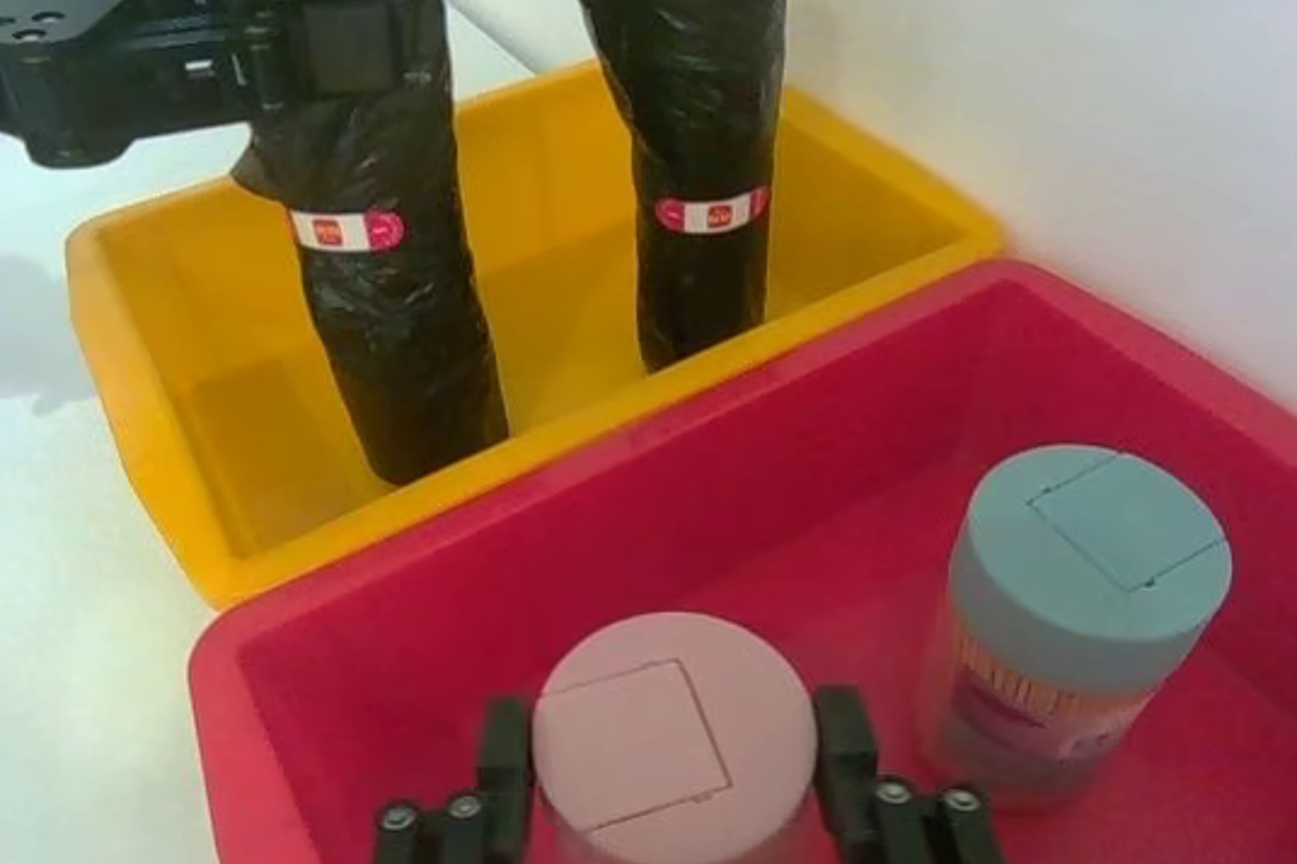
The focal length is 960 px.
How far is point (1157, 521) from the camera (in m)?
0.181
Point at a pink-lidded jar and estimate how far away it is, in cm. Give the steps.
Pixel: (666, 787)
Edge pixels: (537, 773), (813, 762)
Size in the image = √((813 − 537)² + (773 − 762)²) = 276 px
Real size ≈ 4.7 cm
Depth = focal length × real size / size in the image = 960 × 4.7 / 276 = 16.3 cm
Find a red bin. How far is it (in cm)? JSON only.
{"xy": [850, 456], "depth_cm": 26.9}
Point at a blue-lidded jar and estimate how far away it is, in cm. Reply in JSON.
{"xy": [1078, 615], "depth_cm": 17.0}
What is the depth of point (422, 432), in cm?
28.7
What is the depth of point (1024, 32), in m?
0.247
